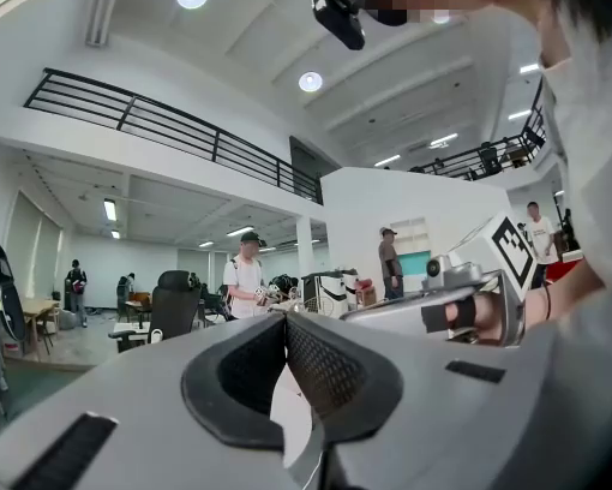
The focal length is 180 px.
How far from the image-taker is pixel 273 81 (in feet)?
12.040

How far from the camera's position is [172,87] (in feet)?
6.557

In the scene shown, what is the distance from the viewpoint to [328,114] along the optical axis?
4891mm

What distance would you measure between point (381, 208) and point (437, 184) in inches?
50.54

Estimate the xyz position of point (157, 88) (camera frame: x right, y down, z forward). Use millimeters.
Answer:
(-2453, -2647, 1792)

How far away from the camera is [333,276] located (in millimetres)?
3123

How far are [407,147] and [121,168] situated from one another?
8.548m

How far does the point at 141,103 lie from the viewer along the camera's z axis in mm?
1599

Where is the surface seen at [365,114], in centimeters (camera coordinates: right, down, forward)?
(200.0, -410.5, 487.6)

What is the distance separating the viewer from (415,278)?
10.834 ft

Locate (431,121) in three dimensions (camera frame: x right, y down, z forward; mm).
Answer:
(4483, -4129, 4880)

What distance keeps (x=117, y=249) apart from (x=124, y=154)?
4492mm

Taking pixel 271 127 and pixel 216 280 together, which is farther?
pixel 216 280

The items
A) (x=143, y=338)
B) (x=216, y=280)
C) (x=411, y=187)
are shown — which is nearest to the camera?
(x=143, y=338)

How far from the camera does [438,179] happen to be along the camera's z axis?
3.167m

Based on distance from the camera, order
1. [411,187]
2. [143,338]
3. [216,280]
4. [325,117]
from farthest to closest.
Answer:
[216,280] → [325,117] → [411,187] → [143,338]

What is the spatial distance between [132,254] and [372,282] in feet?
22.552

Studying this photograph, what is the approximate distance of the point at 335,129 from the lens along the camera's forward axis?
5.473m

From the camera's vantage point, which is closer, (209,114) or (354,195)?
(209,114)

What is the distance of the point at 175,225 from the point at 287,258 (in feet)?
13.185

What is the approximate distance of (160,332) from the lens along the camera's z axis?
1164 mm

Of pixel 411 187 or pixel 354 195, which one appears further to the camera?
pixel 354 195

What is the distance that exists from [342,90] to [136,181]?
17.966 feet
